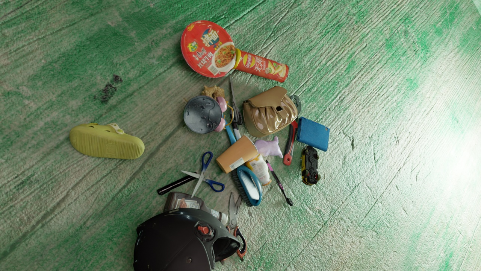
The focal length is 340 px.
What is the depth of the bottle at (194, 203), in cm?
103.4
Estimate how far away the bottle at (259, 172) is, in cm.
115.2
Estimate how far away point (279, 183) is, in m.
1.21
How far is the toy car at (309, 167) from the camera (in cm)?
127.5
